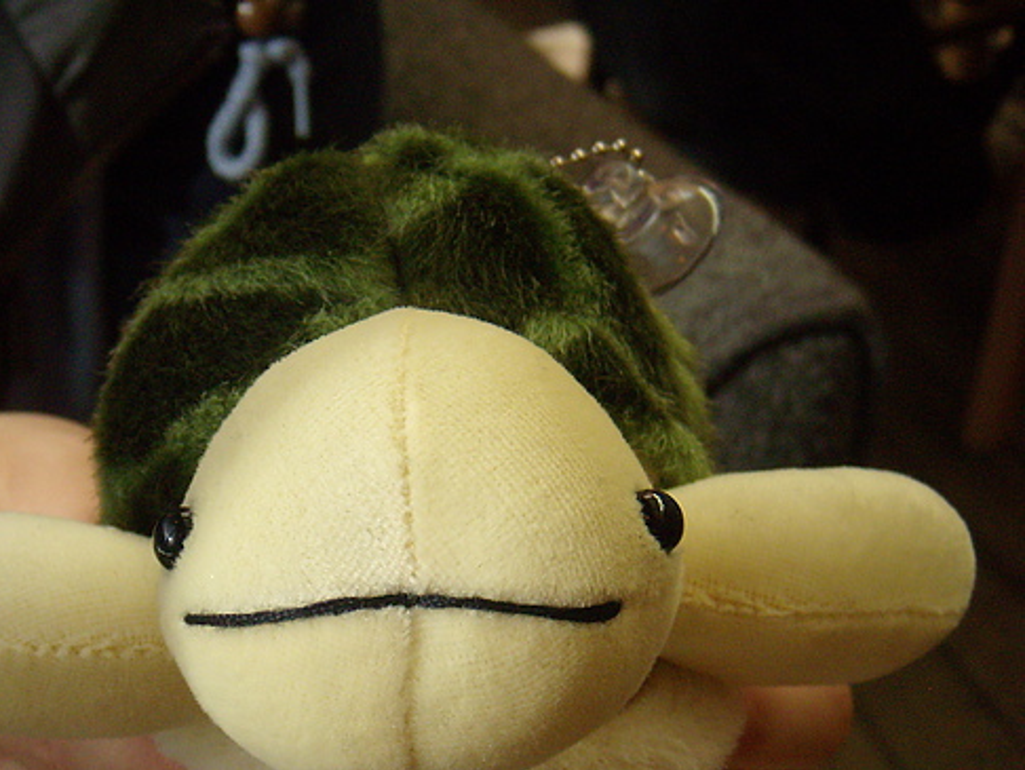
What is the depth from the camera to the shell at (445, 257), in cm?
36.5
